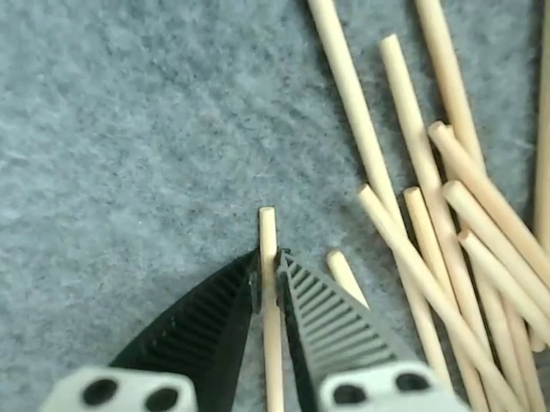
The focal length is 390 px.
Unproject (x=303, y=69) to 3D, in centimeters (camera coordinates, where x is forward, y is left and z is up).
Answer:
(10.1, -0.7, 3.5)

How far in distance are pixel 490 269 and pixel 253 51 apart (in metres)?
0.092

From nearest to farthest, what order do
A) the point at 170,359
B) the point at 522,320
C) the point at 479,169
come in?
the point at 170,359 < the point at 479,169 < the point at 522,320

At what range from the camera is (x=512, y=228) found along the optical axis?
0.366 feet

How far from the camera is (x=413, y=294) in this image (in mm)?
123

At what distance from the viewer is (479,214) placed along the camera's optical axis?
0.355 ft

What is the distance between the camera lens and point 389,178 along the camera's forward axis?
0.373 feet

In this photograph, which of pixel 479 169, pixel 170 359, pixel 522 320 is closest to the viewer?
pixel 170 359

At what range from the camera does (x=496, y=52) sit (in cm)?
10.4

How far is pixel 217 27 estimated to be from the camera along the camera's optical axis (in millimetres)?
95

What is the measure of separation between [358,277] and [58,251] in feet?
0.295

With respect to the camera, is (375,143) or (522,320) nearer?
(375,143)

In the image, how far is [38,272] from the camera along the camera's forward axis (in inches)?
4.45

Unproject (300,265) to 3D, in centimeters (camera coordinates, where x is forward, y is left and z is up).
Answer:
(11.0, -0.7, -1.7)

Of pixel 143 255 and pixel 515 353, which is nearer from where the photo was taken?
pixel 143 255

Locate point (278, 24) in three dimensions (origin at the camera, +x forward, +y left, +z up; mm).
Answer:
(96, -1, 45)

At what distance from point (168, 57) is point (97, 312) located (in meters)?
0.078

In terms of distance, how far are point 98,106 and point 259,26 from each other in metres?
0.045

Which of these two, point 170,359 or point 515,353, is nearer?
point 170,359

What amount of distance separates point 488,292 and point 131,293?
0.111m

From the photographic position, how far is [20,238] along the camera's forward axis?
4.28 inches

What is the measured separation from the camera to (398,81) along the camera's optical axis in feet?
0.327
